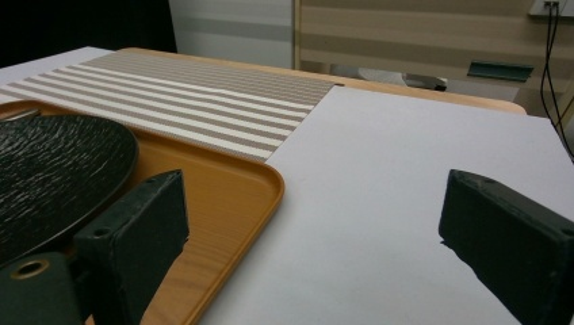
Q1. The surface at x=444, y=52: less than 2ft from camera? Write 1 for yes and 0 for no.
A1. 0

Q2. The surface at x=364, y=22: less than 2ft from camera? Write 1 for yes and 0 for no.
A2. 0

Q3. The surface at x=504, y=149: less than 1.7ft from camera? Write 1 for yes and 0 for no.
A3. 1

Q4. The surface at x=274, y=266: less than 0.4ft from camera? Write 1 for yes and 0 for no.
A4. 0

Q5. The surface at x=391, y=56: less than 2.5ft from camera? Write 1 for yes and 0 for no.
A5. 0

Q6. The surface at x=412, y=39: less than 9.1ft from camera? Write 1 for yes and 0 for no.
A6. 1

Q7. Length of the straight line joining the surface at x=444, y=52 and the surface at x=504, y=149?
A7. approximately 3.8ft

